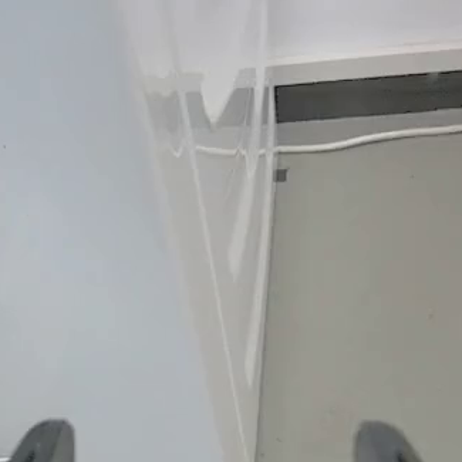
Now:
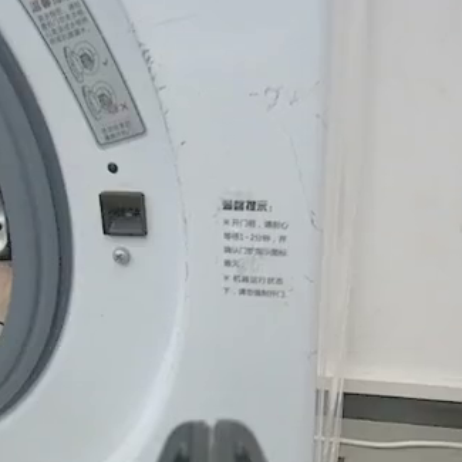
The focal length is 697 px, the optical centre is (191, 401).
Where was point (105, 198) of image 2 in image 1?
out of view
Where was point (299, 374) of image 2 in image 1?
out of view
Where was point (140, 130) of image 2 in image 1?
out of view
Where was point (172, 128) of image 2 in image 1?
out of view
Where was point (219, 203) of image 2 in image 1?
out of view
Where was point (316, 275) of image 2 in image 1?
out of view
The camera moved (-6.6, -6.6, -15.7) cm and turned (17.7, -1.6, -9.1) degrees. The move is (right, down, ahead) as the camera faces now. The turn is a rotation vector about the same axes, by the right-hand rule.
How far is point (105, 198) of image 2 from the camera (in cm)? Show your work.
Match in image 1: out of view, so can't triangulate
Depth ~ 34.1 cm
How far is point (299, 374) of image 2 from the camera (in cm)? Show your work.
Match in image 1: out of view, so can't triangulate
Depth ~ 34.5 cm
